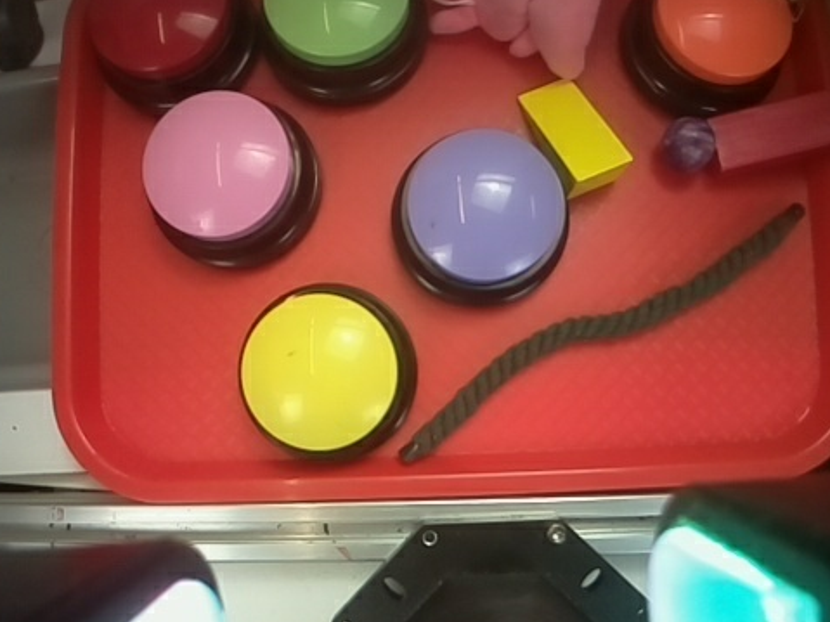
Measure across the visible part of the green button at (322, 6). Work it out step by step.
True span ≈ 6.8 cm
Edge pixels: (264, 6), (408, 6)
Span in the image = 408 − 264 = 144 px
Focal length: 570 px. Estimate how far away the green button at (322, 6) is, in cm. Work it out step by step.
Depth = focal length × true span / span in the image = 570 × 6.8 / 144 = 26.9 cm
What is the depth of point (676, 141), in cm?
27.0
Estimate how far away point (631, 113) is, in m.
0.293
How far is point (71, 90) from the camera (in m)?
0.281
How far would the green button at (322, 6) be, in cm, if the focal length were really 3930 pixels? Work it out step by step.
Depth = focal length × true span / span in the image = 3930 × 6.8 / 144 = 185.6 cm
